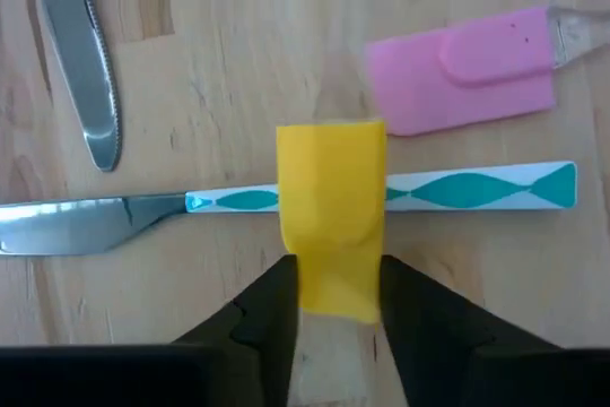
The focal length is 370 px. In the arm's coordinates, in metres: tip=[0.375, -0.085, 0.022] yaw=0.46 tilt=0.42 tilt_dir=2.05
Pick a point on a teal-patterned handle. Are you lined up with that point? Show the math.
Teal-patterned handle: pixel (473, 189)
Where the gripper would land: (339, 270)
Gap right in the picture ≈ 0.041 m
Gap up in the picture ≈ 0.024 m
Picture right, in the arm's axes = (cos(yaw), sin(yaw)) = (cos(0.46), sin(0.46)) = (0.896, 0.444)
Picture up, in the arm's axes = (-sin(yaw), cos(yaw)) = (-0.444, 0.896)
Move = gap right * picture right + gap up * picture up = 0.041 * (0.896, 0.444) + 0.024 * (-0.444, 0.896) = (0.026, 0.040) m
Goal = tip + move = (0.375, -0.085) + (0.026, 0.040) = (0.401, -0.045) m
Distance to move = sqrt(0.026^2 + 0.040^2) = 0.048 m
Lined up (within 0.02 m)? 0.048 >= 0.02, so no
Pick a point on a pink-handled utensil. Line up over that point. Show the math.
Pink-handled utensil: pixel (465, 70)
Where the gripper would land: (339, 270)
Gap right in the picture ≈ 0.039 m
Gap up in the picture ≈ 0.061 m
Picture right, in the arm's axes = (cos(yaw), sin(yaw)) = (cos(0.46), sin(0.46)) = (0.896, 0.444)
Picture up, in the arm's axes = (-sin(yaw), cos(yaw)) = (-0.444, 0.896)
Move = gap right * picture right + gap up * picture up = 0.039 * (0.896, 0.444) + 0.061 * (-0.444, 0.896) = (0.008, 0.072) m
Goal = tip + move = (0.375, -0.085) + (0.008, 0.072) = (0.383, -0.013) m
Distance to move = sqrt(0.008^2 + 0.072^2) = 0.072 m
Lined up already (within 0.02 m)? 0.072 >= 0.02, so no
